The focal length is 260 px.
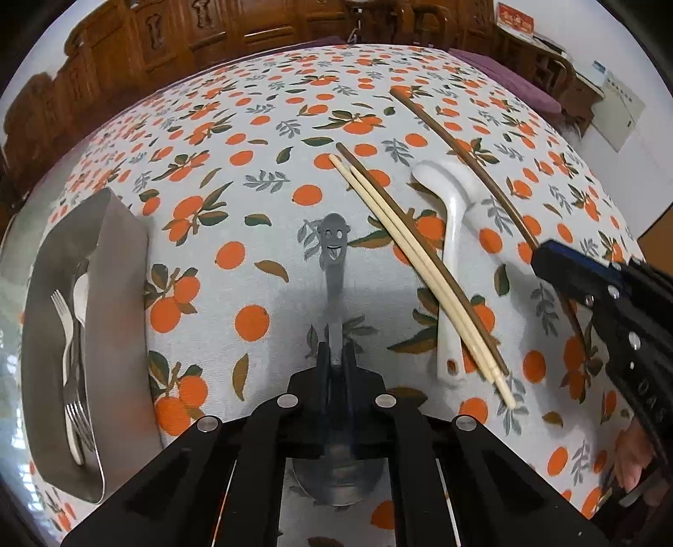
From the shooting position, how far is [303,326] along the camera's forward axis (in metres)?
0.137

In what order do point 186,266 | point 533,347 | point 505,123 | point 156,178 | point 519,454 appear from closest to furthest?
point 519,454
point 533,347
point 186,266
point 156,178
point 505,123

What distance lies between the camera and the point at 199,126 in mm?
236

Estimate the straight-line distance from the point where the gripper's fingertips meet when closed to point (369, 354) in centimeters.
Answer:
1.7

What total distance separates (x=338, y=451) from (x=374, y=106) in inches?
11.85

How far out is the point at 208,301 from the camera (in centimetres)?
14.4

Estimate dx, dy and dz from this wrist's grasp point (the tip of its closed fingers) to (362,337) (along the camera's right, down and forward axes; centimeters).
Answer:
(1.4, -0.8, 0.3)

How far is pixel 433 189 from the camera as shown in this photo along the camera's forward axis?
155 mm

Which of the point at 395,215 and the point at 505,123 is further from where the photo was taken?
the point at 505,123

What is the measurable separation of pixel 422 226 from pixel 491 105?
0.288 meters

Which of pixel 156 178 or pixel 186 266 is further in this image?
pixel 156 178

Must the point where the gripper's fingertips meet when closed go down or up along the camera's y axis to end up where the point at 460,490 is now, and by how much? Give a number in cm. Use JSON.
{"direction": "down", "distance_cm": 2.1}

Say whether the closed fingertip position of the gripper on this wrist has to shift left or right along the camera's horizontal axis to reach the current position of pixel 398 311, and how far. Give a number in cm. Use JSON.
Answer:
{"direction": "right", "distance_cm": 3.5}

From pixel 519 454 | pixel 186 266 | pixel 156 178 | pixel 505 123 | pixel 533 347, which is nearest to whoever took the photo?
pixel 519 454

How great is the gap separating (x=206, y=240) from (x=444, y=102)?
1.018 ft

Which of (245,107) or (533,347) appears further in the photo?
(245,107)

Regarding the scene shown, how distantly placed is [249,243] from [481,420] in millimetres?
176

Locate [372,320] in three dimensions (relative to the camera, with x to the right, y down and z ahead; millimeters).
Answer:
(19, 19, 137)

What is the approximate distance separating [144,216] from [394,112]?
0.876 ft

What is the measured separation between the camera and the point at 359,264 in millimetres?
151

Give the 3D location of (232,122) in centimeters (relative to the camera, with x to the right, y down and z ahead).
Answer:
(-11.5, -18.2, 23.0)

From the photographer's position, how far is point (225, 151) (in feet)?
0.671

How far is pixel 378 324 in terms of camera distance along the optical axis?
0.136m

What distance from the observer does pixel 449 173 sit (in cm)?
15.6

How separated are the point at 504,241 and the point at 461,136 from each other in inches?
5.16

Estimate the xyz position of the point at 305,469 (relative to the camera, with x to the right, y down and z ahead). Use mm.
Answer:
(-13, 79, 91)

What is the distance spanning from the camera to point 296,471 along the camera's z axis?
3.63 inches
